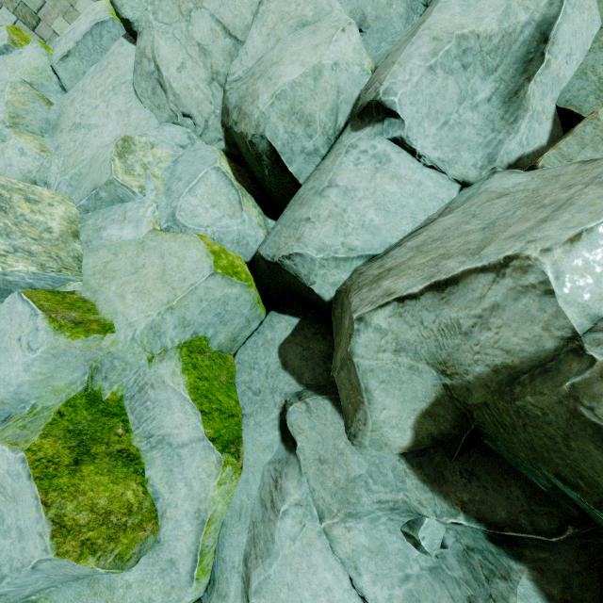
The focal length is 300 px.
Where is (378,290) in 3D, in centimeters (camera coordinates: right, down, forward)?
(59, -8, 230)

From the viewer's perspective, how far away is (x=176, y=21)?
464 cm

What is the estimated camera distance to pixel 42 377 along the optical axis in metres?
2.98

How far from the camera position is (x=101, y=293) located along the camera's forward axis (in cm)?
350

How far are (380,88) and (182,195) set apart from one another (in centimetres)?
269

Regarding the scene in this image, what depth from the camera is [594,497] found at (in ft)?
4.64

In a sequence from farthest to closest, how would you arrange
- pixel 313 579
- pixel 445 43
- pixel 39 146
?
pixel 39 146
pixel 445 43
pixel 313 579

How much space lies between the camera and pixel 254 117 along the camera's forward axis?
3.43 metres

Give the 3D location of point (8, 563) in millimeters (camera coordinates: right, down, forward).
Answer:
(-2418, 2169, 2492)

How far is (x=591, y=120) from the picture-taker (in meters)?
2.26

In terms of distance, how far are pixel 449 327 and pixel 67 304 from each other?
3.73m

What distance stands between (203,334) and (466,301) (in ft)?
9.88

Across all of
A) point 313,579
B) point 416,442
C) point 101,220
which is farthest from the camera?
point 101,220

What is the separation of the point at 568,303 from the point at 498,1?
2.89 m

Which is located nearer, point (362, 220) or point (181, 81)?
point (362, 220)

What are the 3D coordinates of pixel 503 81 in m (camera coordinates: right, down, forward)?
(1.90, -2.07, 2.84)

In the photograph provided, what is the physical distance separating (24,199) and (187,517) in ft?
13.5

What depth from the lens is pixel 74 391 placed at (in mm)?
3168

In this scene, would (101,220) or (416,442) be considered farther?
(101,220)

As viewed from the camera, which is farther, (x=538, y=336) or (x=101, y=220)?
(x=101, y=220)

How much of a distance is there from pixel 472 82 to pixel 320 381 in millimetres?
3286

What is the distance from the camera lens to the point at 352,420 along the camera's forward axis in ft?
8.28

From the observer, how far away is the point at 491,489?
1873 millimetres
